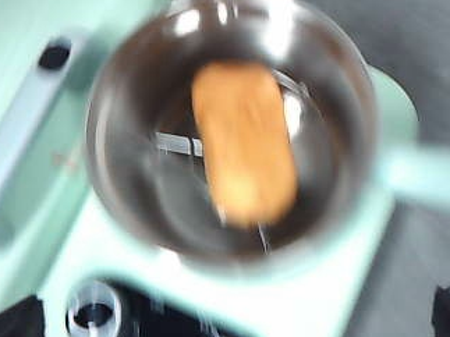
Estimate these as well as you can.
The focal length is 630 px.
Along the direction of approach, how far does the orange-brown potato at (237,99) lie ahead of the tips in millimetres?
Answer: about 210mm
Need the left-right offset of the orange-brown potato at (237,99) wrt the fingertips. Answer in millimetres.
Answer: 1mm left
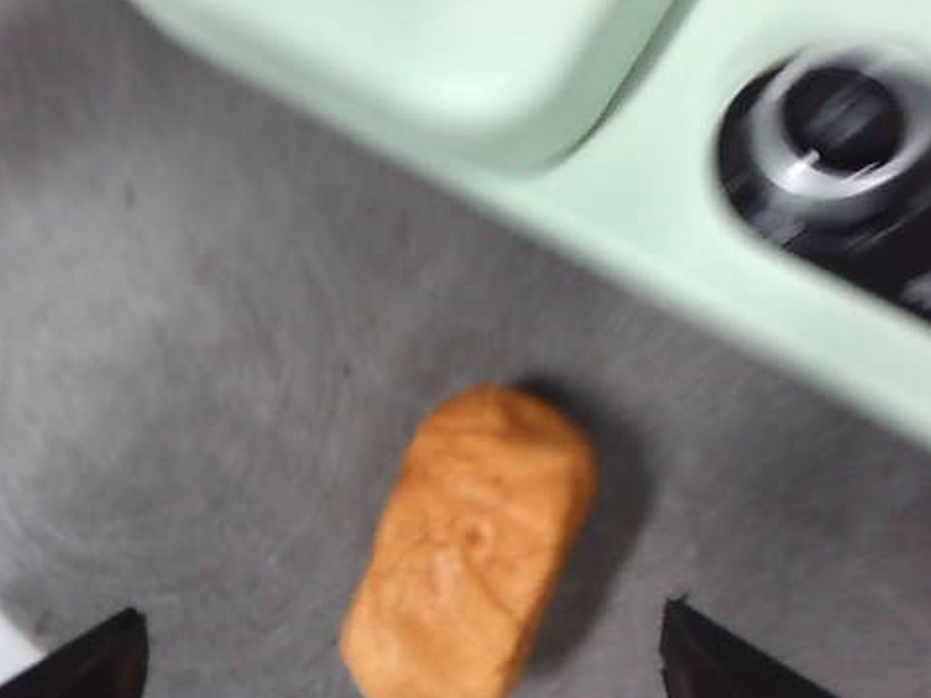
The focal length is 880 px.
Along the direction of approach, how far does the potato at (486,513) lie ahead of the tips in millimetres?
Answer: about 91mm
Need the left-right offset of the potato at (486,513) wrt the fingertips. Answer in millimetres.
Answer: 20mm right
